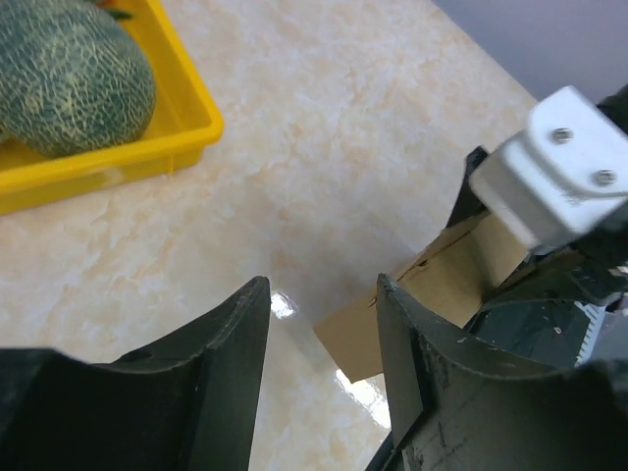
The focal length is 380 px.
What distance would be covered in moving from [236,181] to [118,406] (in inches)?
13.84

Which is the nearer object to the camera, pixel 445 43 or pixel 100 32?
pixel 100 32

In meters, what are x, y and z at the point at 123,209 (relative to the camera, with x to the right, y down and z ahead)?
(-0.171, -0.023, 0.333)

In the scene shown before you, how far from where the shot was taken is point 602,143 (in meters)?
0.132

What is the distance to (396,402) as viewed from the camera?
98 millimetres

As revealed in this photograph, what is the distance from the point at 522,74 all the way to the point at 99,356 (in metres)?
0.761

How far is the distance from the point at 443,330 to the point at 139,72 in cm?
28.8

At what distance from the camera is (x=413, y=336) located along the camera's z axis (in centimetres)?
8.7

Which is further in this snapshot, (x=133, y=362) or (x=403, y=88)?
(x=403, y=88)

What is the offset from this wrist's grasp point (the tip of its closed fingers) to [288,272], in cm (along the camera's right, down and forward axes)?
(-2.9, 1.5, 21.3)

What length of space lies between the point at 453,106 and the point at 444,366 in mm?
565

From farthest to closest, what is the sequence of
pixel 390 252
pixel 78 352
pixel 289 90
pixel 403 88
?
pixel 403 88 > pixel 289 90 > pixel 390 252 > pixel 78 352

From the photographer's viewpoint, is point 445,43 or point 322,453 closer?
point 322,453

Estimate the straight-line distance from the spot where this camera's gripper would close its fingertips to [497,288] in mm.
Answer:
162

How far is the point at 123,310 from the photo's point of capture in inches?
11.81

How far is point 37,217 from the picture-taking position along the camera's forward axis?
0.306m

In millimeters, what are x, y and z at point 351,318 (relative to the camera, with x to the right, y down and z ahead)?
(23, 57, 265)

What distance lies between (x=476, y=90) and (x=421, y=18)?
158 mm

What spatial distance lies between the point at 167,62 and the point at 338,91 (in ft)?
0.691

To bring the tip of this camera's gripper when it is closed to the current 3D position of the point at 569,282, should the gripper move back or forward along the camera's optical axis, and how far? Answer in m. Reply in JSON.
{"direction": "forward", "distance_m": 0.043}

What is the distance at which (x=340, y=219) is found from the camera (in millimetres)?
408

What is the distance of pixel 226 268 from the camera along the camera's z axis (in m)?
0.343

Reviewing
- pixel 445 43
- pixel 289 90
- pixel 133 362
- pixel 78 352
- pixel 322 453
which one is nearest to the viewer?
pixel 133 362

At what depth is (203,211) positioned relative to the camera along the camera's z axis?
1.174ft

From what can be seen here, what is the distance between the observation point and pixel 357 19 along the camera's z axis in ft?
1.860

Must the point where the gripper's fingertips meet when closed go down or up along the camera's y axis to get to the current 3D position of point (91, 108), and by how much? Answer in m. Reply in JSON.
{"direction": "up", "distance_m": 0.106}

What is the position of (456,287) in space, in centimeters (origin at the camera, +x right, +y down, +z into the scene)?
(9.1, 3.4, 25.2)
